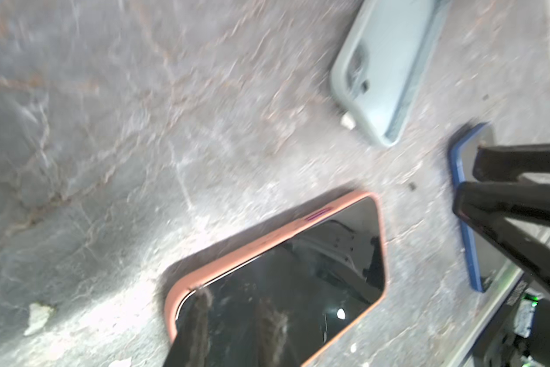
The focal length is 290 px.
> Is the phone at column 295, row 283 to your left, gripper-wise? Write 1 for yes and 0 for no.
0
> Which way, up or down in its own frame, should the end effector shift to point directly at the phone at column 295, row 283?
down
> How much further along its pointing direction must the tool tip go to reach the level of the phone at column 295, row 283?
approximately 2.0 in
